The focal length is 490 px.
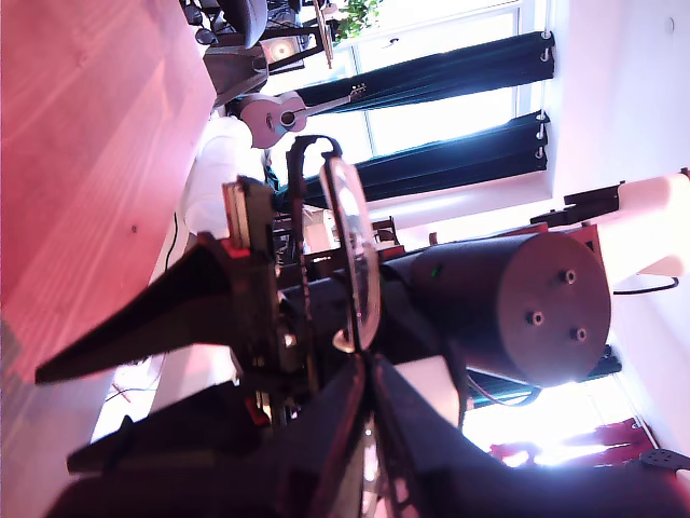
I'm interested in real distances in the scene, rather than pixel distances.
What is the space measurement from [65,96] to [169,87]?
0.578ft

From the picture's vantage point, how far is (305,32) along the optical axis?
2.90 metres

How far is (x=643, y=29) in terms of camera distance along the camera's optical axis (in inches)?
112.99

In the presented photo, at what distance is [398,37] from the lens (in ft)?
12.79

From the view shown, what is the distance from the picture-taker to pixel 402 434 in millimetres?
90

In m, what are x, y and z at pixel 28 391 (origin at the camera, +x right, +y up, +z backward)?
(-0.150, -0.058, -0.226)

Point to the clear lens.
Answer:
[350,254]

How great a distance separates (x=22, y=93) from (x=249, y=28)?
1.98 meters

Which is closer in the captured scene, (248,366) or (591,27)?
(248,366)

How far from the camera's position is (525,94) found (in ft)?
13.82

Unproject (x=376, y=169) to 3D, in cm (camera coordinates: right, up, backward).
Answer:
(21.5, 84.0, -430.5)

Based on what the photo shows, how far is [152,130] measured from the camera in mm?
406

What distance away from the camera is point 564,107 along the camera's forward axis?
3.67 metres

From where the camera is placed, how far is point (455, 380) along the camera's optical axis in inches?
6.82

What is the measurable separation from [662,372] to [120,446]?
364.4cm

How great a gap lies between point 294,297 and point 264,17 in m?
2.42

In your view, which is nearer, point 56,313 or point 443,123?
point 56,313

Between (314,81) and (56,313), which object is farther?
(314,81)
